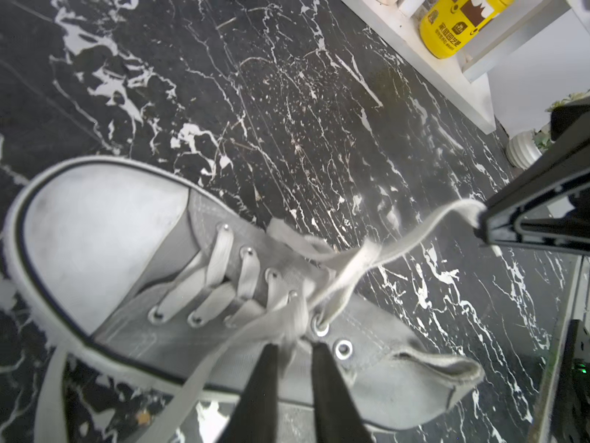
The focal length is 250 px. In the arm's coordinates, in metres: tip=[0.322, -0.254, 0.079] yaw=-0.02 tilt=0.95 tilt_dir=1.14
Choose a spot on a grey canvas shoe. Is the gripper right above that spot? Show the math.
Grey canvas shoe: at (159, 289)
Where the gripper would land: (243, 342)
Offset right in the image ~ -0.050 m
Offset up in the image ~ 0.024 m
Image right, in the arm's axes = (cos(yaw), sin(yaw)) = (cos(-0.02), sin(-0.02)) = (1.000, -0.020)
Image up, in the arm's axes = (-sin(yaw), cos(yaw)) = (0.020, 1.000)
Move = offset right * image right + offset up * image up = -0.050 * (1.000, -0.020) + 0.024 * (0.020, 1.000) = (-0.050, 0.025) m
New position = tip + move = (0.322, -0.254) + (-0.050, 0.025) = (0.272, -0.229) m
Distance to move = sqrt((-0.050)**2 + 0.025**2) = 0.056 m
Lined up (within 0.02 m)? 0.056 >= 0.02, so no
